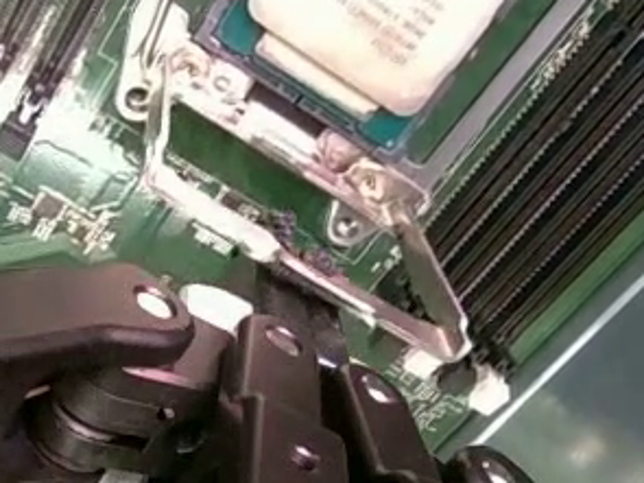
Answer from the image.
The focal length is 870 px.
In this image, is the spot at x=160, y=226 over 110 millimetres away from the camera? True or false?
true
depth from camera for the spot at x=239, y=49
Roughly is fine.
Maybe 18 centimetres.
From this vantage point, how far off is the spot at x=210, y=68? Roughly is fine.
Roughly 18 centimetres.
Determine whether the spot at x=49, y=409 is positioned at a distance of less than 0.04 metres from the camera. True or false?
false
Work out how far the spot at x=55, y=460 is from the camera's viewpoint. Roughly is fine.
Maybe 10 centimetres.
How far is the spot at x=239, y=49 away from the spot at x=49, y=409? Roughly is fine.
~10 centimetres
